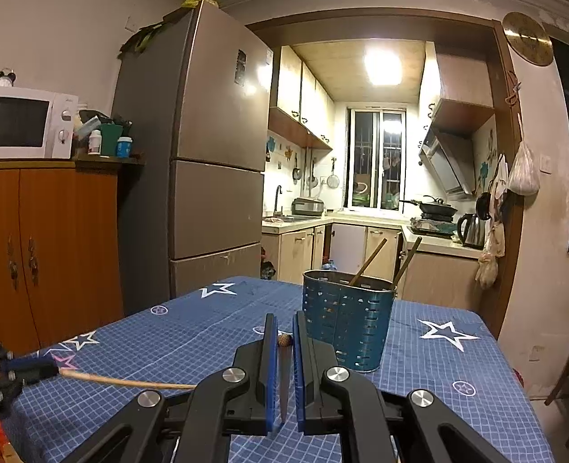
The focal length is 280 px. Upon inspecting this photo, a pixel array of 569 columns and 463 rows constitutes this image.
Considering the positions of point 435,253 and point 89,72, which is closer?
point 89,72

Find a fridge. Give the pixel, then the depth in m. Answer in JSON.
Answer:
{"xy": [212, 166], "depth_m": 1.020}

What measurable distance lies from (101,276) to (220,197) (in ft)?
1.871

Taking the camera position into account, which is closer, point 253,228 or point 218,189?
point 218,189

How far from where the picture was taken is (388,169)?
11.067 ft

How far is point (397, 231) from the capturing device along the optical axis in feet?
9.175

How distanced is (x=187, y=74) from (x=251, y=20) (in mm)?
1046

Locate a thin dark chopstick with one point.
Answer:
(282, 391)

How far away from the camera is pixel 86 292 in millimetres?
806

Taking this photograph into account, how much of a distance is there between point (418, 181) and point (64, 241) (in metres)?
3.453

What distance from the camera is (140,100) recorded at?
0.988m

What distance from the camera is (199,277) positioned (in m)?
1.010

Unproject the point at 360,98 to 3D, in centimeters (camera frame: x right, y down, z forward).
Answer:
(96.1, -170.2, 316.1)

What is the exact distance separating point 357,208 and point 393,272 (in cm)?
105.6

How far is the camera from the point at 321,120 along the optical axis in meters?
2.884

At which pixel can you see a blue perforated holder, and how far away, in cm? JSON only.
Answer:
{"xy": [346, 323], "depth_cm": 39.5}

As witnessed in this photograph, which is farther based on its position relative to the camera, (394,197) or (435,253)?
(394,197)

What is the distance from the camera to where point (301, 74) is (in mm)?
2261

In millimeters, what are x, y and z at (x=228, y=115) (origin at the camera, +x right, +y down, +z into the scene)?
(-226, -479, 1054)

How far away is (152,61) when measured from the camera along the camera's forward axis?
3.105 ft
